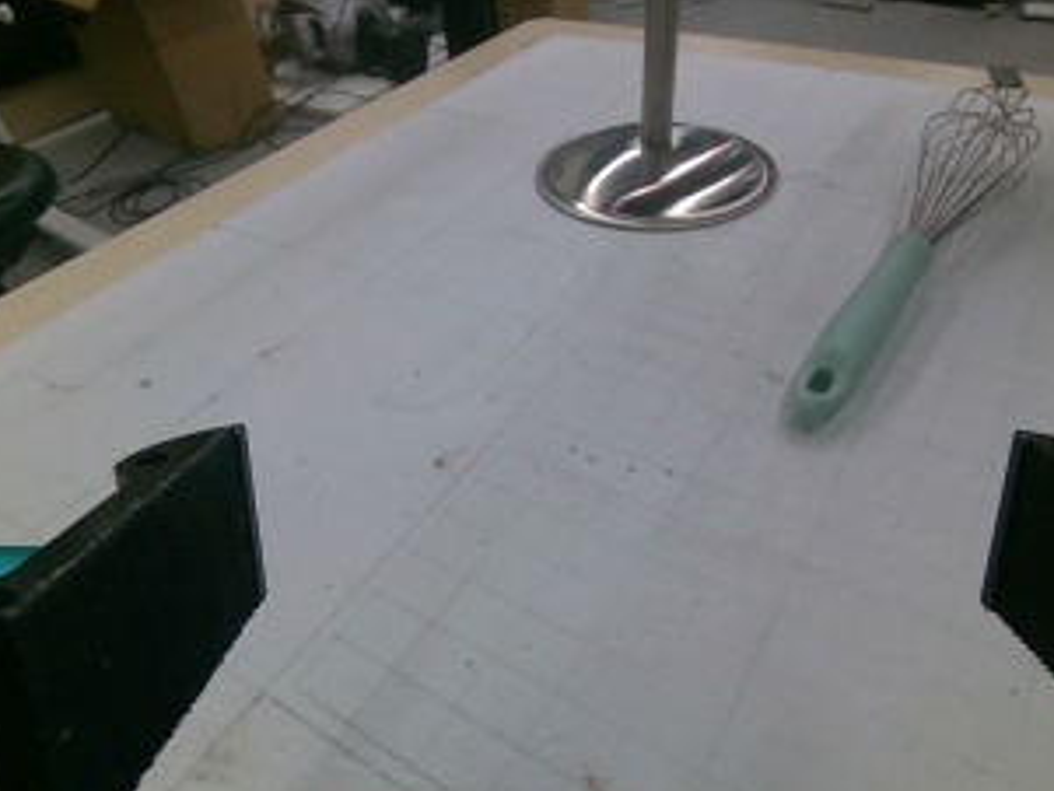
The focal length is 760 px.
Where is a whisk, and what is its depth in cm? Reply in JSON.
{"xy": [982, 138], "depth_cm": 49.8}
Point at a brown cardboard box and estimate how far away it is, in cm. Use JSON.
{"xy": [173, 57], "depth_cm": 186.2}
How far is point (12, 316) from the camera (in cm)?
39.7
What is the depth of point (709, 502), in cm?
28.1
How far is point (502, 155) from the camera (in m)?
0.51
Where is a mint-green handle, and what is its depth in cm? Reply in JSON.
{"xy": [849, 348], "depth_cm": 30.8}
